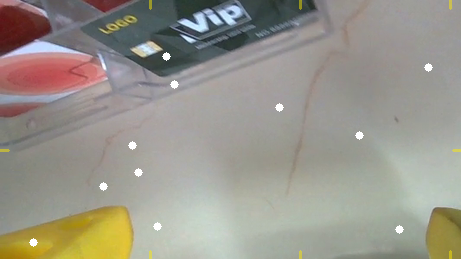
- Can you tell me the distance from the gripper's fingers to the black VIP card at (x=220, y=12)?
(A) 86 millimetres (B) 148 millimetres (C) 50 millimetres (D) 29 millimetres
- A
